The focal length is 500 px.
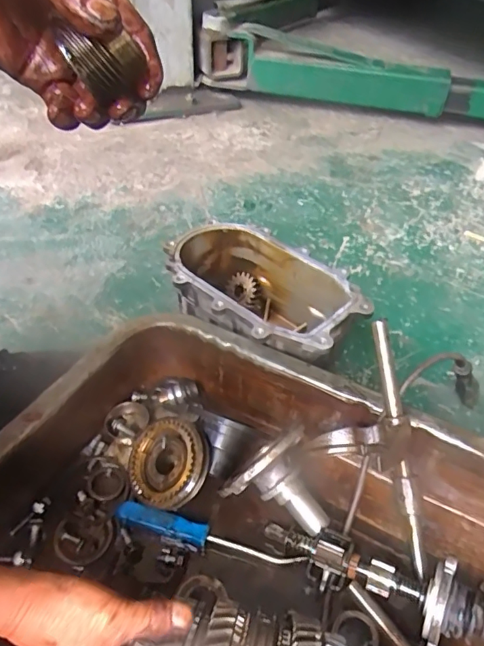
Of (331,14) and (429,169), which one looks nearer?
(429,169)

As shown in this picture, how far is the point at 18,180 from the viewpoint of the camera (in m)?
1.025

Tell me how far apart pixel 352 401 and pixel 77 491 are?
30.7cm

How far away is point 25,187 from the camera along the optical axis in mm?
1010

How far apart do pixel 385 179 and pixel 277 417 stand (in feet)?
2.244

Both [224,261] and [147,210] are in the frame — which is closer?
[224,261]

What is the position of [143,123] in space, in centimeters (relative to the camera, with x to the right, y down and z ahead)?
(-24.8, -50.3, 125.3)

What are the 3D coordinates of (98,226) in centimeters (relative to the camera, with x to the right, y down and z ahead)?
(-26.6, -17.9, 91.9)

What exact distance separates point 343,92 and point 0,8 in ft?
3.793

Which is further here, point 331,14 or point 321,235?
point 331,14

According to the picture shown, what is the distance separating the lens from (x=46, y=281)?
0.801m

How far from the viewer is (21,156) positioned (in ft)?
3.569

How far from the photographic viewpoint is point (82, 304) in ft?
2.517

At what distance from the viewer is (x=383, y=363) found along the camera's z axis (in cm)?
47.8

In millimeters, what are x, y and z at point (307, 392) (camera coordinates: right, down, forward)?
(71, 74, 533)

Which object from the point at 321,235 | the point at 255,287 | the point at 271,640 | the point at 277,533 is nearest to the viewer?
the point at 271,640

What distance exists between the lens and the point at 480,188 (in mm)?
1030

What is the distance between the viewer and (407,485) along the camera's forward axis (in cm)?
46.2

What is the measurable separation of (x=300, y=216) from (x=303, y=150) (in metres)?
0.298

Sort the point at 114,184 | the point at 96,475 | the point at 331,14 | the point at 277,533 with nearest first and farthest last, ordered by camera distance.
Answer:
the point at 277,533
the point at 96,475
the point at 114,184
the point at 331,14

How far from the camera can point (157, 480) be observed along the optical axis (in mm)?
514

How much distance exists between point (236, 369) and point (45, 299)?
36.6cm

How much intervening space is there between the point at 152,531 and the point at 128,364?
18.9 centimetres
